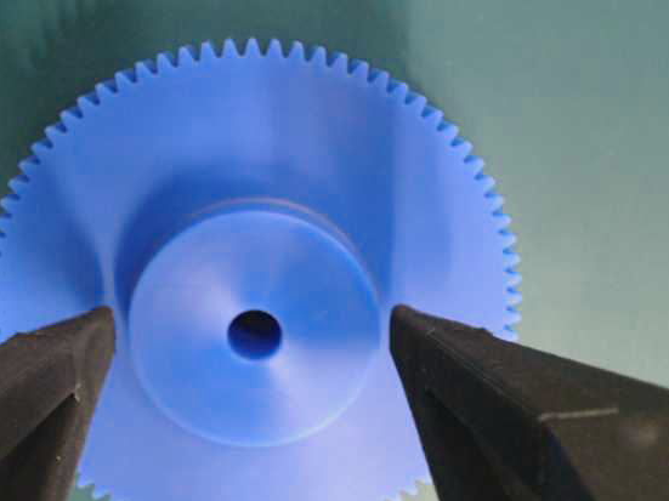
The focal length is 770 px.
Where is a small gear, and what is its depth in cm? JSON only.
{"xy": [254, 334], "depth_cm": 17.8}
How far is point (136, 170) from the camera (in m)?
0.16
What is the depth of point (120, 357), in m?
0.17
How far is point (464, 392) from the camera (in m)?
0.12
